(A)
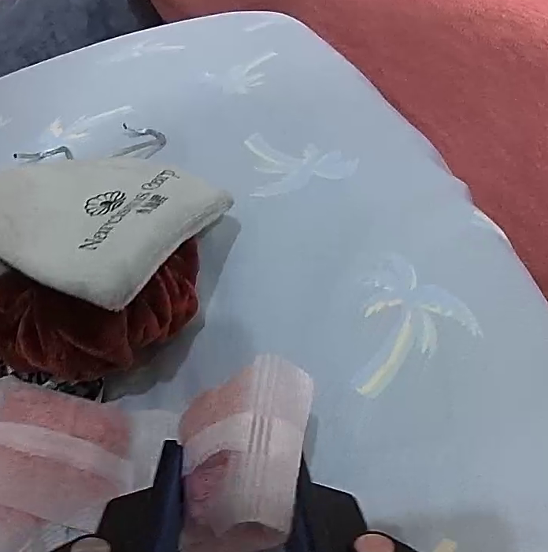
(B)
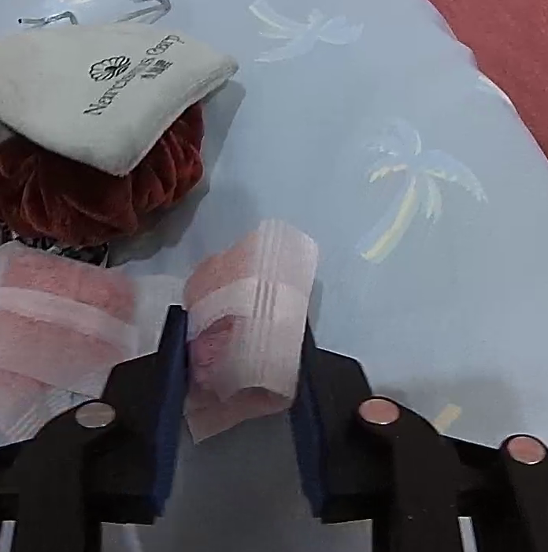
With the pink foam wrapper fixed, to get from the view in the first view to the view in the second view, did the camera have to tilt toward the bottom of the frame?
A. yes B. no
A
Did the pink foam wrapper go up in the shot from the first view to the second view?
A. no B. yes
B
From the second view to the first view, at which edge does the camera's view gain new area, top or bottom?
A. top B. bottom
A
